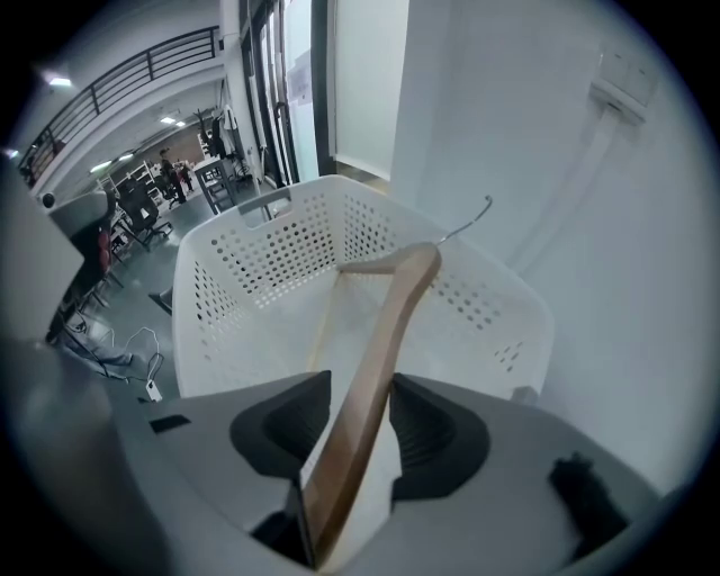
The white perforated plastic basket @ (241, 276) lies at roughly 25.7 cm from the camera.
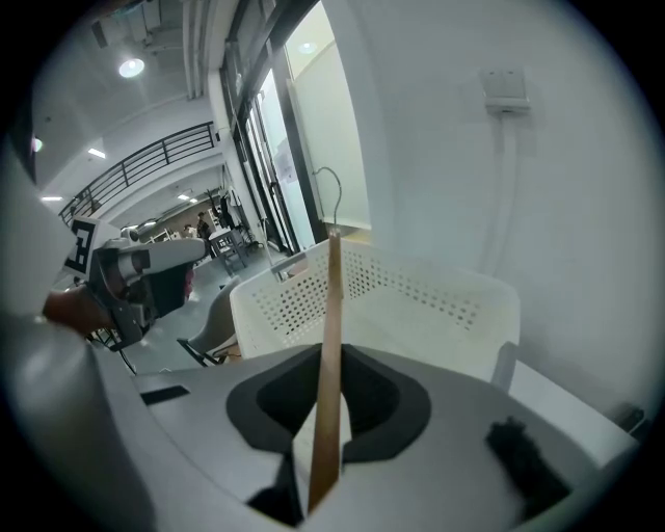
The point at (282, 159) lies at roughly 146.1 cm from the camera.
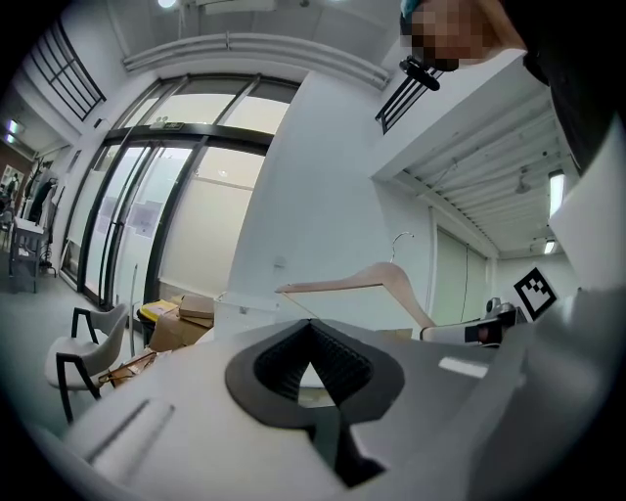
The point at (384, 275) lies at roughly 24.4 cm from the camera.
